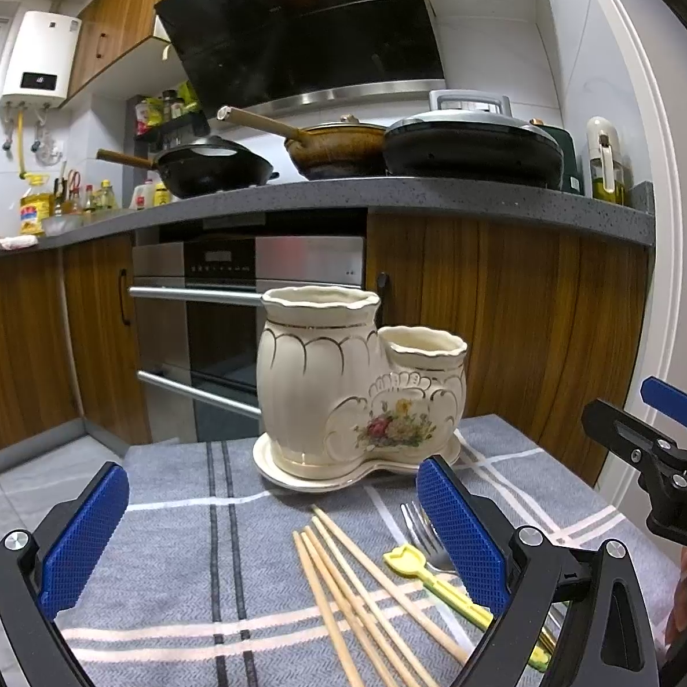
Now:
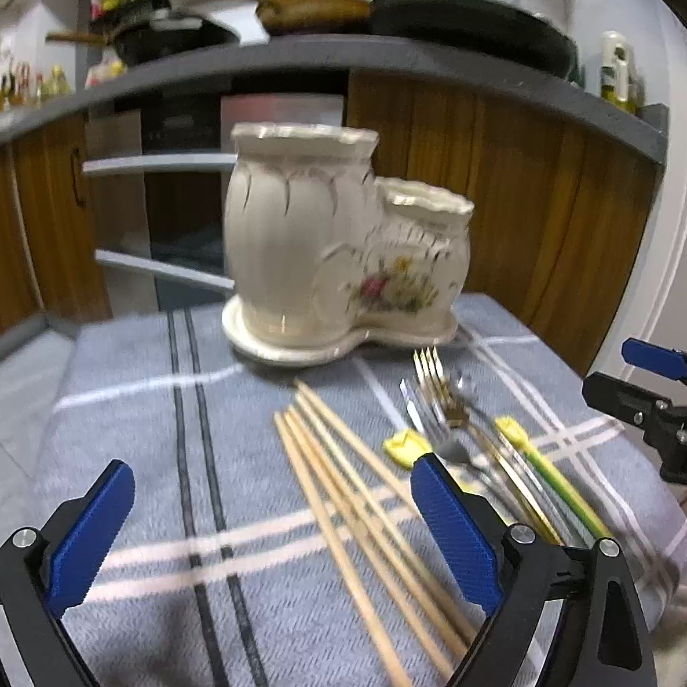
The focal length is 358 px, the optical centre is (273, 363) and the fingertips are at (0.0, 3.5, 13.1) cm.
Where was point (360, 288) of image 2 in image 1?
[367, 429]
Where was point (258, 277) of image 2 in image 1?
[282, 423]
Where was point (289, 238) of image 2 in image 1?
[306, 392]
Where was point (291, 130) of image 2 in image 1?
[310, 296]
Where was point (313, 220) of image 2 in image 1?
[325, 378]
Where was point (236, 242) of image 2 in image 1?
[265, 393]
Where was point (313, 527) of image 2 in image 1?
[317, 620]
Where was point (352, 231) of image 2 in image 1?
[358, 386]
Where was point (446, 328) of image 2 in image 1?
[449, 453]
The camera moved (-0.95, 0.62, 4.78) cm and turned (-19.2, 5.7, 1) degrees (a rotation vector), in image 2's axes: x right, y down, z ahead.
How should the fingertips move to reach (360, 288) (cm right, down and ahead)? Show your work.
Same point in image 1: (367, 429)
Lens distortion: small
Corrected for the turn = (367, 429) rotated by (19.2, -5.7, -1) degrees = (329, 306)
Parallax in x = 329 - 360 = -31 px
Pixels from centre = 329 - 273 = 56 px
Depth = (focal length × move right - pixels from centre × move ahead) / parallax = (358 × (-0.95) - 56 × 4.78) / (-31) = (-340.1 - 267.68) / (-31) = -607.78 / (-31) = 19.6 cm
Right of the camera ≈ 5.0 cm
Down from the camera ≈ -4.3 cm
Offset = (right, down, depth) - fingertips = (5.0, -4.3, 19.6) - (0.0, 3.5, 13.1) = (5.0, -7.8, 6.5) cm
Between the fingers? no
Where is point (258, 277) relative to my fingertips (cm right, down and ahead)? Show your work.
Same point in image 1: (282, 423)
Lens distortion: too large to triangulate
Estimated depth ≈ 19.7 cm
Right of the camera = (x - centre x) × depth / focal length = (258 - 273) × 19.7 / 358 = -0.8 cm
Down from the camera = (y - centre y) × depth / focal length = (277 - 363) × 19.7 / 358 = -4.7 cm
Offset = (right, down, depth) - fingertips = (-0.8, -4.7, 19.7) - (0.0, 3.5, 13.1) = (-0.8, -8.2, 6.6) cm
Between the fingers? no
